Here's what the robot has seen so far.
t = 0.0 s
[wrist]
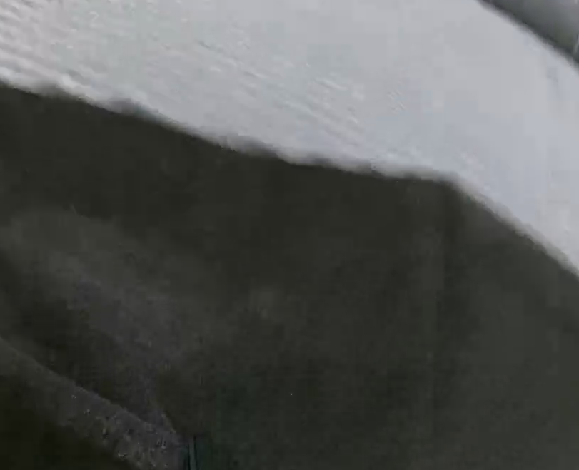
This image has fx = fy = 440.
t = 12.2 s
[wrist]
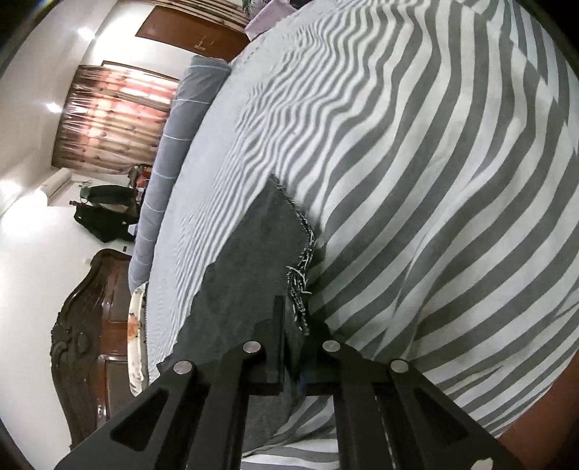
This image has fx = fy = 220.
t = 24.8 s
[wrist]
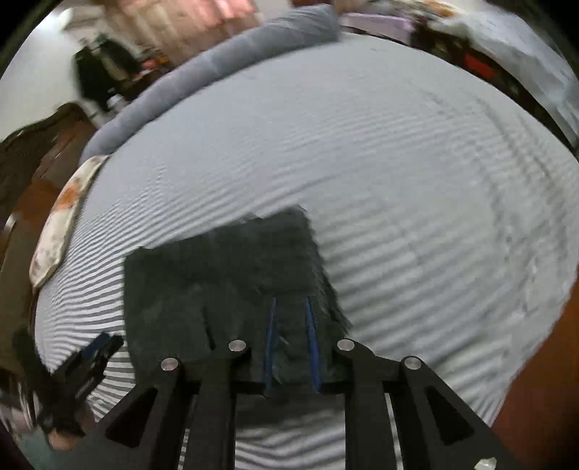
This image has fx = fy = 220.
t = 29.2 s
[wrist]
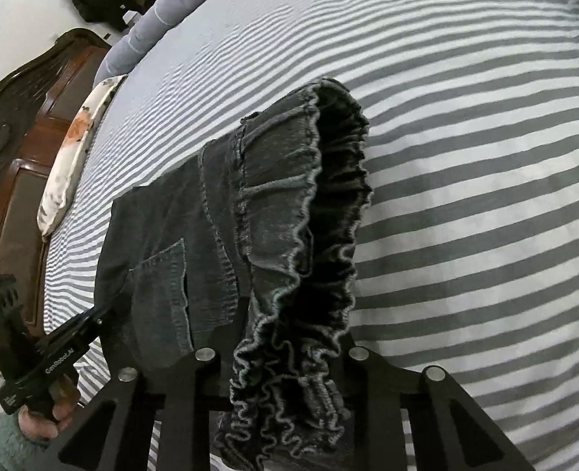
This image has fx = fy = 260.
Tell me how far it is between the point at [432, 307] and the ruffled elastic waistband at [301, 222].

0.077 m

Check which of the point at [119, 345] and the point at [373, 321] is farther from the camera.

the point at [119, 345]

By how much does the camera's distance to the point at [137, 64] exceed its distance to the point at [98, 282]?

0.551 m

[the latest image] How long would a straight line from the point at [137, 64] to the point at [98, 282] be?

1.033 m

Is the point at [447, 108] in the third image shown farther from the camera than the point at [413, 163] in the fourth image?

yes

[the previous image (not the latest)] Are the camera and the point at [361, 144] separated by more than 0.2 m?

yes

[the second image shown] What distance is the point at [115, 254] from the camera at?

1.826 m

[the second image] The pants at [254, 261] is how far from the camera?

0.170 m

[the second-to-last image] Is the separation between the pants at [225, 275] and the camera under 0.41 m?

yes

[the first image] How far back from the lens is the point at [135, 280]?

0.165 m

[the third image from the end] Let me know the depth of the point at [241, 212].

0.213 m

